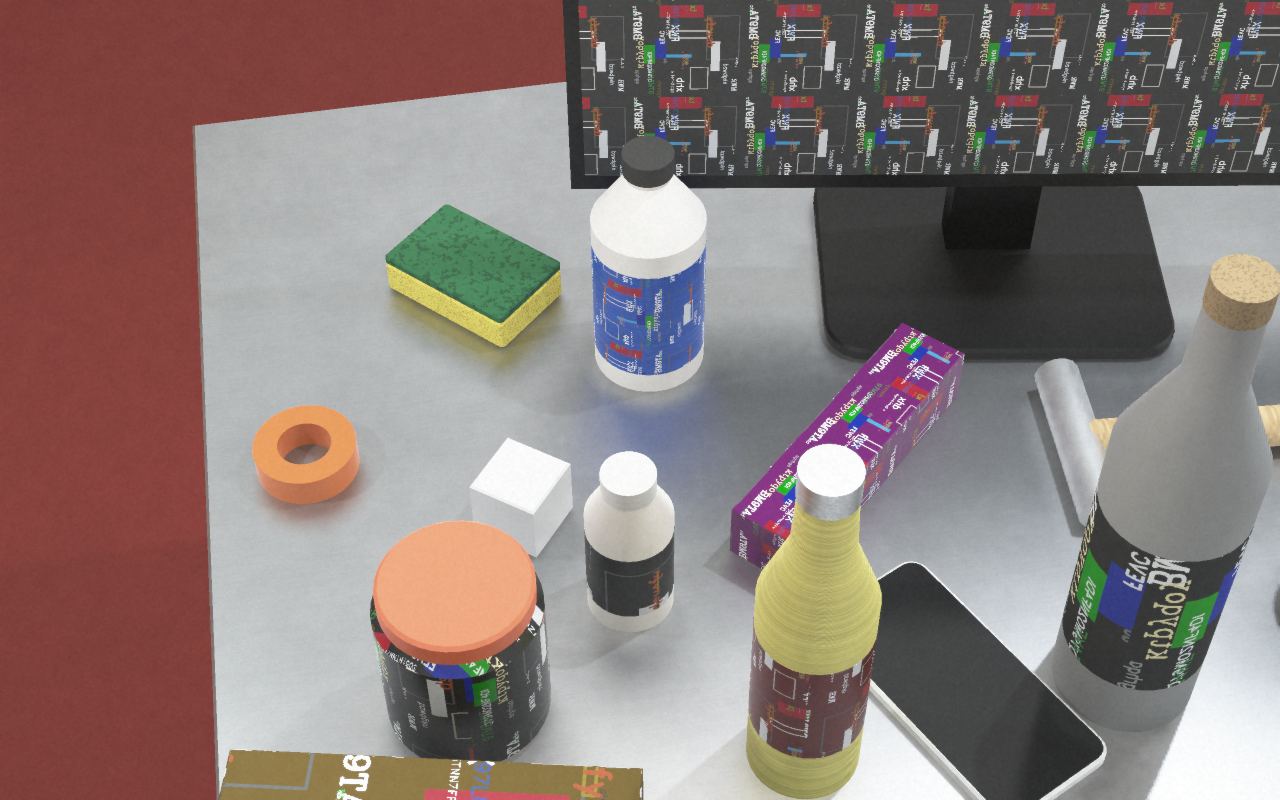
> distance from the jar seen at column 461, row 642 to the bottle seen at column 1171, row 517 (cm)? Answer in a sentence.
The segment joining the jar seen at column 461, row 642 and the bottle seen at column 1171, row 517 has a length of 34.1 cm.
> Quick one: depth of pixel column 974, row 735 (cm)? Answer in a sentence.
Relative to the camera, pixel column 974, row 735 sits at a depth of 102.3 cm.
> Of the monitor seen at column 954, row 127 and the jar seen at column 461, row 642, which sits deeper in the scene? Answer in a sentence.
Measured from the camera, the farther of the monitor seen at column 954, row 127 and the jar seen at column 461, row 642 is the monitor.
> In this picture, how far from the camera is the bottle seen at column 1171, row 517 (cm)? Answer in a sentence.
The camera's distance to the bottle seen at column 1171, row 517 comes out to 90.1 cm.
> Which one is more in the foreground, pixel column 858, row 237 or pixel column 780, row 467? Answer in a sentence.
Between pixel column 858, row 237 and pixel column 780, row 467, the one more in the foreground is pixel column 780, row 467.
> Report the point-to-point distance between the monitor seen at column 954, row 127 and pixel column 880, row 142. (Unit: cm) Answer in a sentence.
The actual distance between the monitor seen at column 954, row 127 and pixel column 880, row 142 is close to 4.5 cm.
